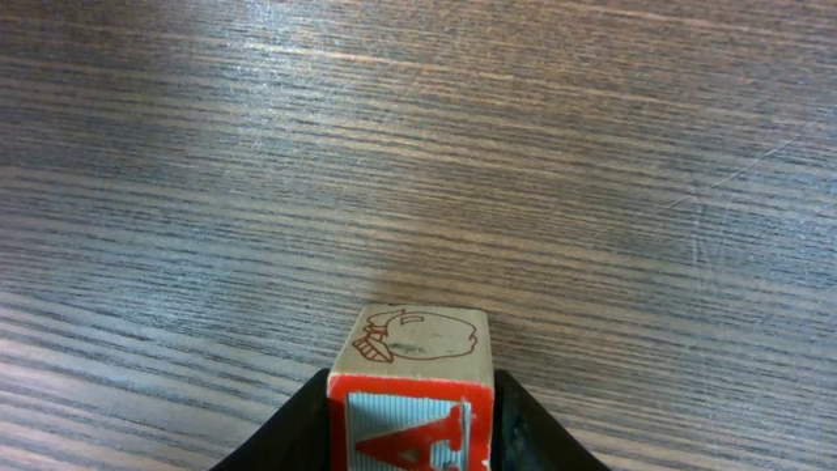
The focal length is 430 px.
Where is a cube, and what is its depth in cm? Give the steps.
Position in the image: (411, 378)
Opposite edges: (327, 387), (492, 387)
Size in the image = 492 - 327 = 165 px
Actual size ~ 2.9 cm
Distance = focal length * actual size / size in the image = 430 * 2.9 / 165 = 7.6 cm
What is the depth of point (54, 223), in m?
0.11
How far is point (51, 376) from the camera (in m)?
0.12
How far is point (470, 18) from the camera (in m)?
0.09
